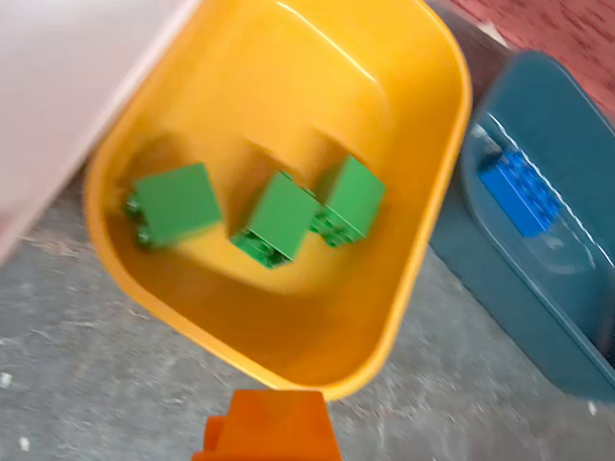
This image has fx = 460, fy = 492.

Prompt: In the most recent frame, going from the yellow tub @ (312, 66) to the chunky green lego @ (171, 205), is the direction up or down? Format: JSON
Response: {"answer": "down"}

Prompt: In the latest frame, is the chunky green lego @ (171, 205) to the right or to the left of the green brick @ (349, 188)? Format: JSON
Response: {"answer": "left"}

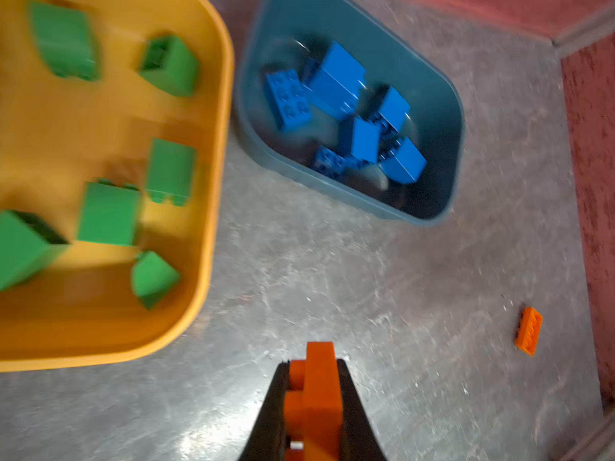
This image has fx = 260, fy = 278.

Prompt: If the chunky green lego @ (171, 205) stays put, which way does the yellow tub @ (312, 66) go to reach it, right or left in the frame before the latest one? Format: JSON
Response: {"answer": "left"}

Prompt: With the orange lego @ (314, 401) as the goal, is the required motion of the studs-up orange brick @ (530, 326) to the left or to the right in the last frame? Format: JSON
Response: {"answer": "left"}

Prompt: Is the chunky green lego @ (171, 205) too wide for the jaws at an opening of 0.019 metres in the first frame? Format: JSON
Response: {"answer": true}

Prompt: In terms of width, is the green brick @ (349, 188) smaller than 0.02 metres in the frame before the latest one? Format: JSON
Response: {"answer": false}

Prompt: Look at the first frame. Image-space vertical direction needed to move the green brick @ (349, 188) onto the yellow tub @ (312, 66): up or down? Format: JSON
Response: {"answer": "up"}

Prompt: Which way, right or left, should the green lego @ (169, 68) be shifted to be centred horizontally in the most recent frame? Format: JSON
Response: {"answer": "right"}

